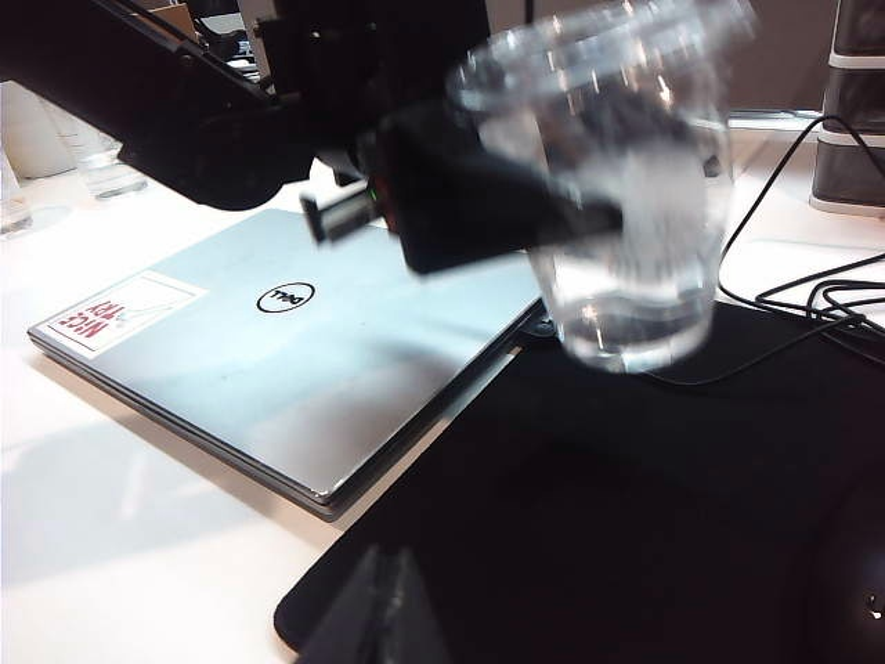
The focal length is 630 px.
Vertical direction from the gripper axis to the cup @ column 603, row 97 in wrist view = up
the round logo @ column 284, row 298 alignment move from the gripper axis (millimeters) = left: 112 / down: 125
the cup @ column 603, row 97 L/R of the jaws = right
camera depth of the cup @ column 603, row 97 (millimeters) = 189
